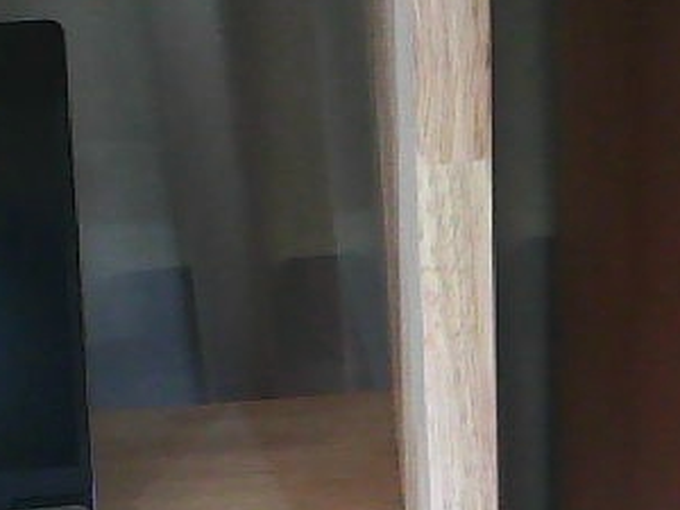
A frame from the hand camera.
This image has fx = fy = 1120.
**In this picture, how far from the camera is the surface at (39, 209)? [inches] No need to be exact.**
20 in

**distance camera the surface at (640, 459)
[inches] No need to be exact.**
23 in

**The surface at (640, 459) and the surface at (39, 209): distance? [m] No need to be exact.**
0.34 m

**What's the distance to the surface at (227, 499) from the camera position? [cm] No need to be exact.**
50 cm

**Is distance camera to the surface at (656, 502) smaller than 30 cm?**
No

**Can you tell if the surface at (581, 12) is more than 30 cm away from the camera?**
Yes

